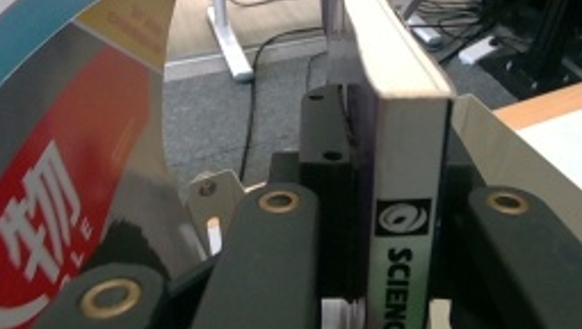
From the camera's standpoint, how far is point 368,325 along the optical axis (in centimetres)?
7.6

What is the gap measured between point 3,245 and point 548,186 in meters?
0.232

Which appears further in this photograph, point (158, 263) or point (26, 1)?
point (158, 263)

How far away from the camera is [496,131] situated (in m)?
0.266

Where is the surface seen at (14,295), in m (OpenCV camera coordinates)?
(-0.060, 0.028, 0.114)

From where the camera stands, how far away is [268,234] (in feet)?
0.226

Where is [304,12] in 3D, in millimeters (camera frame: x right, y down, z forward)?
(61, -648, 2075)

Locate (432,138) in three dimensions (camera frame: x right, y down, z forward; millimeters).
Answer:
(18, -3, 63)

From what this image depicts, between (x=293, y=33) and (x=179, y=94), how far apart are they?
22.17 inches

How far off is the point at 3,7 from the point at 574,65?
199.6 cm

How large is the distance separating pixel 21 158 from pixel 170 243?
0.363 ft

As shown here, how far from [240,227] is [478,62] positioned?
1887 millimetres

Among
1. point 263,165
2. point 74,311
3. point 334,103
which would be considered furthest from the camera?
point 263,165

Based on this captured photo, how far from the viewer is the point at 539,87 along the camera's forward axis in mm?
1621

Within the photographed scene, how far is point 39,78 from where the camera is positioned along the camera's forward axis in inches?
4.90

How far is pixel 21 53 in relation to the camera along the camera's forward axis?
126mm

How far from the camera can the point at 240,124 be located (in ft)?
5.017

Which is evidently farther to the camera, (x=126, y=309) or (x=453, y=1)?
(x=453, y=1)

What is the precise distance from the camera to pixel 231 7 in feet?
6.843

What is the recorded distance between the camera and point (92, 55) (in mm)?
148

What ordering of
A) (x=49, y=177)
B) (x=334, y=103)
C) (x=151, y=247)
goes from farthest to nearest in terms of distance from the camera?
(x=151, y=247) > (x=49, y=177) > (x=334, y=103)

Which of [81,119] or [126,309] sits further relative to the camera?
[81,119]

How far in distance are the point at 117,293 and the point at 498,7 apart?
2105 millimetres
